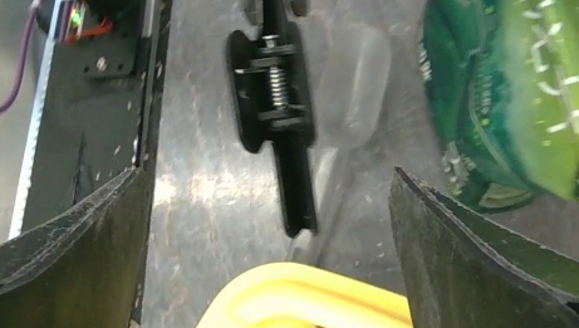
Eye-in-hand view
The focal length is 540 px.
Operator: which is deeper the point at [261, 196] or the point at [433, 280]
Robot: point at [261, 196]
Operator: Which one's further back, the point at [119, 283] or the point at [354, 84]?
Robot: point at [354, 84]
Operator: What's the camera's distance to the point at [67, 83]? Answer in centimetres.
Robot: 58.7
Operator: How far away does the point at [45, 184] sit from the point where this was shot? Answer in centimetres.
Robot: 55.6
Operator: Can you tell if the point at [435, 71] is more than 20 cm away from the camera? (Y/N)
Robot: Y
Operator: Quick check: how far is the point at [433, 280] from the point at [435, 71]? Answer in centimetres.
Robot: 38.4
